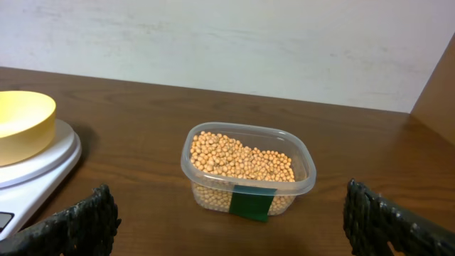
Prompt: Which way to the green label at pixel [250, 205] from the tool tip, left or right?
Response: right

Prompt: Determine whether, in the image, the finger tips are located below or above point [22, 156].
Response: below

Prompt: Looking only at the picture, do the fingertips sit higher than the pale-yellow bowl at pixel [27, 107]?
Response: no

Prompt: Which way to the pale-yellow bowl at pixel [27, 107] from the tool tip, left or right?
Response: left

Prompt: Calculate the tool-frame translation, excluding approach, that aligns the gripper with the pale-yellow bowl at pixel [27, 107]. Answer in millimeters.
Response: left 274, down 35

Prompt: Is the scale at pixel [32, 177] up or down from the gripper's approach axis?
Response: down

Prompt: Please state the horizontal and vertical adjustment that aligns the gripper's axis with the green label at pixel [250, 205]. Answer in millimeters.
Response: right 29, down 124

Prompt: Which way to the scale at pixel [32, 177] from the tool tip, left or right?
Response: left

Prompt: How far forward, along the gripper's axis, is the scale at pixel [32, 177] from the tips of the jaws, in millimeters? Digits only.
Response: 146

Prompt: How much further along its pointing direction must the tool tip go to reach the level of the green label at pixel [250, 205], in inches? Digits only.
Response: 5.3

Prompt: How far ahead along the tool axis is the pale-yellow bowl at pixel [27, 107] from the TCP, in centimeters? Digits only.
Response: 22.3

